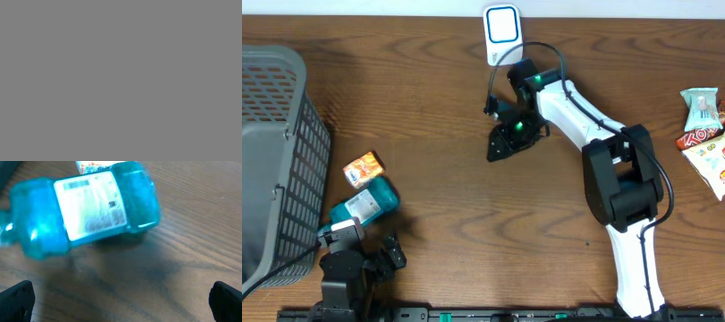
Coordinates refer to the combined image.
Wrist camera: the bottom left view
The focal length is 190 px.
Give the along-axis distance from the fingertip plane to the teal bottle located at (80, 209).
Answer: 8.0 cm
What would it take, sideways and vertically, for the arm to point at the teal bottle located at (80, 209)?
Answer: 3.4 cm left, 1.5 cm up
